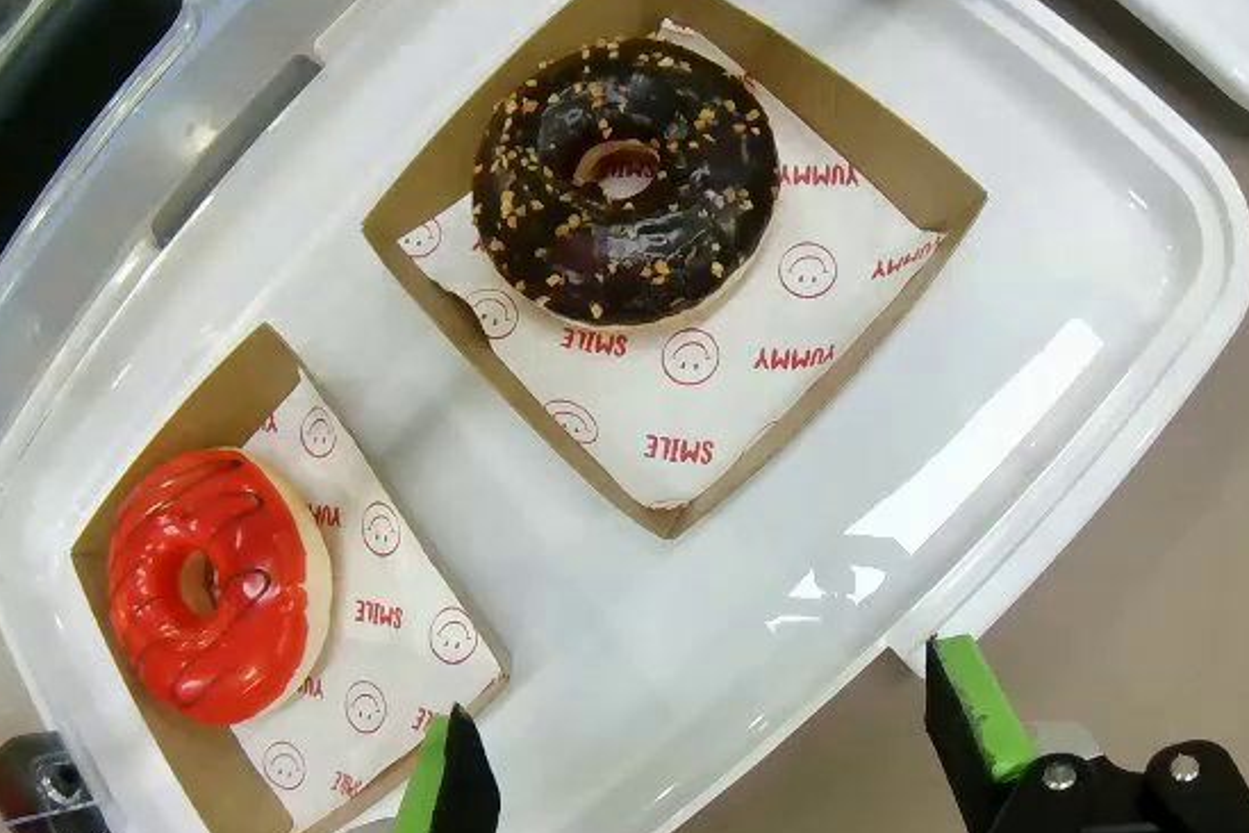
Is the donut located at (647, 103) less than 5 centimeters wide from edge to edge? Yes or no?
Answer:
no
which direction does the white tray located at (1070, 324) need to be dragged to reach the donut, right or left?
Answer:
left
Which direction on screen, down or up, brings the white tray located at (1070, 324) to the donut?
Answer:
up
